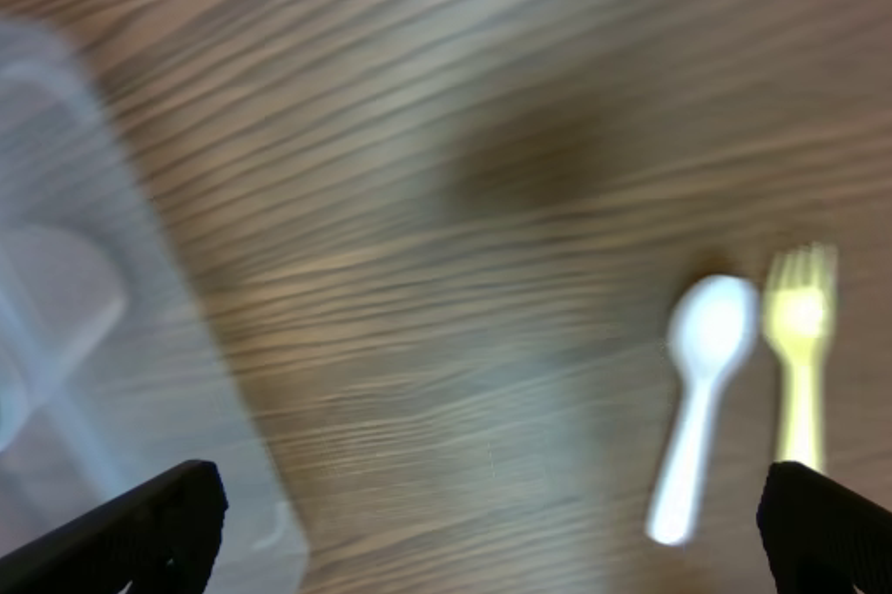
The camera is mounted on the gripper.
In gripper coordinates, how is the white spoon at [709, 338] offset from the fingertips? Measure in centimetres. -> Right: 10.1 centimetres / down: 5.5 centimetres / forward: 14.9 centimetres
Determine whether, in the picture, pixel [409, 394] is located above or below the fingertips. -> Above
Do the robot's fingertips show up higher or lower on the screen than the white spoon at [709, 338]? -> Lower
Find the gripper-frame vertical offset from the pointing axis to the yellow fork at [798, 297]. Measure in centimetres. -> Down: 3.5 centimetres
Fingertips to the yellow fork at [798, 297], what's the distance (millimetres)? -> 208 millimetres
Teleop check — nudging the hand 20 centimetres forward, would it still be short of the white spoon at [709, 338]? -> No
